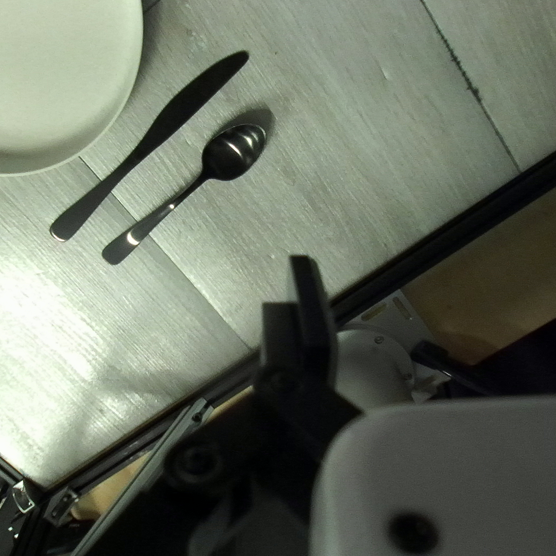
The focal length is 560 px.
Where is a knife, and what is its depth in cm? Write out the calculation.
Pixel: (207, 84)
Edges: (53, 236), (238, 52)
Span in the image = sqrt((238 - 53)^2 + (236 - 52)^2) = 261 px
Physical span ≈ 23.8 cm
Depth = focal length * physical span / span in the image = 560 * 23.8 / 261 = 51.1 cm
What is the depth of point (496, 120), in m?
0.49
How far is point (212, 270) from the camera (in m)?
0.54
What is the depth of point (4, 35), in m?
0.45
